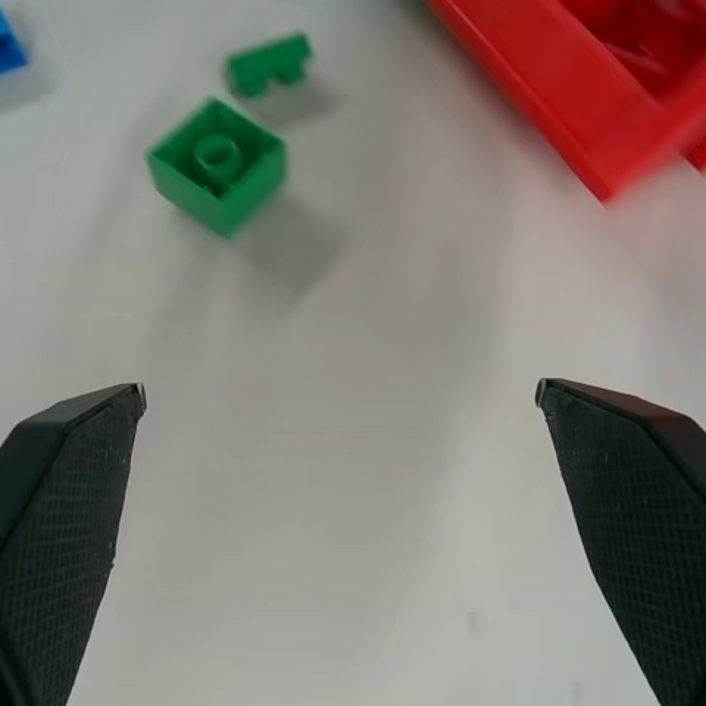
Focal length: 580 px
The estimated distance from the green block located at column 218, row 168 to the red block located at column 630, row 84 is 12.4 cm.
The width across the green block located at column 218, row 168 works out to 3.6 cm.
